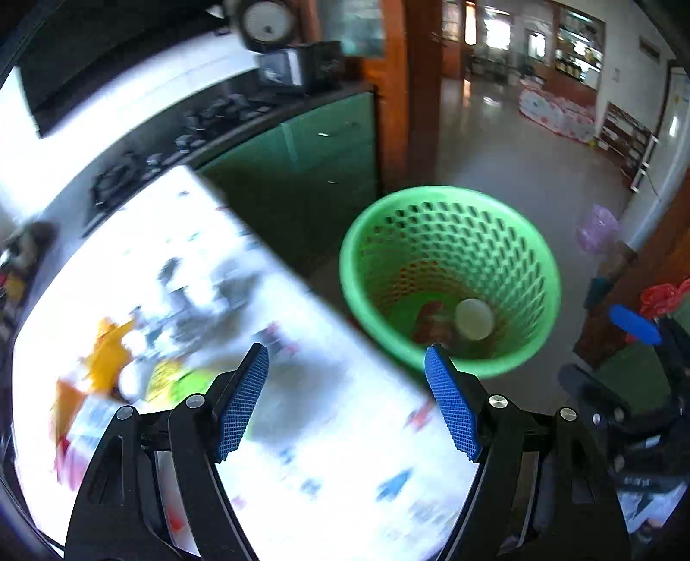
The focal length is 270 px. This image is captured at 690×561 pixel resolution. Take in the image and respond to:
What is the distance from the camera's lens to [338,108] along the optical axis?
0.789 metres

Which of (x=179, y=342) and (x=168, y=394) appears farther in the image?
(x=179, y=342)

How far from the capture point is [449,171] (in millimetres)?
1663

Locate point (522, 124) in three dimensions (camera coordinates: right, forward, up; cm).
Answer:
(207.8, 226.6, 183.0)

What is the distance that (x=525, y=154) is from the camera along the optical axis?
6.003ft

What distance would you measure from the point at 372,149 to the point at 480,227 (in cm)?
81.6

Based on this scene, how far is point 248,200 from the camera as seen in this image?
0.778 meters

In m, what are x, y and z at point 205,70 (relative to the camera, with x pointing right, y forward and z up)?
(-0.609, 0.752, 0.888)

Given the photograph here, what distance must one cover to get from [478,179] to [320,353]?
1826mm

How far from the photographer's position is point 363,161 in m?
1.045

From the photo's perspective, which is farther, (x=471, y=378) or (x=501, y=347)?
(x=501, y=347)

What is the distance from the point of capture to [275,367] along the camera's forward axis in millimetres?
218

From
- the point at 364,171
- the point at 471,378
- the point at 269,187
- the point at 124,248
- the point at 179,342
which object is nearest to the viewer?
the point at 471,378

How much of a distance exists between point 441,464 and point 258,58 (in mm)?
1149

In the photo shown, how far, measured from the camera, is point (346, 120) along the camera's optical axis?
2.777 feet

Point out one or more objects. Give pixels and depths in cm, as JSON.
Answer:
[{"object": "basket", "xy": [451, 281], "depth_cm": 47.9}, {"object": "red cup", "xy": [431, 322], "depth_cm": 42.8}, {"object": "table", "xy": [302, 453], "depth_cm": 17.3}]

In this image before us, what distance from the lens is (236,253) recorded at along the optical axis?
305 mm

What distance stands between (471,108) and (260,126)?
9.932 feet
